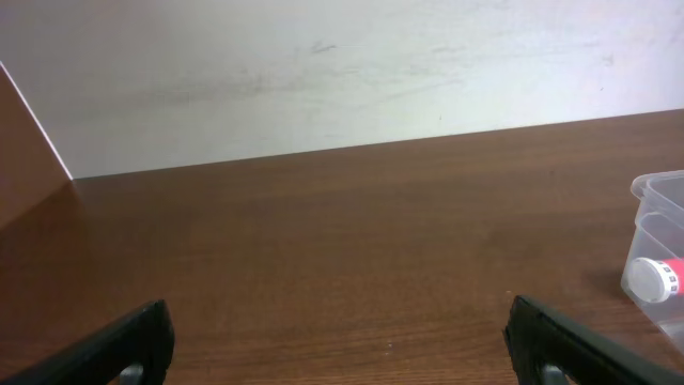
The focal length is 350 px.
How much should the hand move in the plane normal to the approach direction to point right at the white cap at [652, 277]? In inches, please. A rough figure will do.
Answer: right: 9 in / down: 4 in
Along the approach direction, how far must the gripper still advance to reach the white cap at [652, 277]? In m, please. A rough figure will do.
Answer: 0.14 m
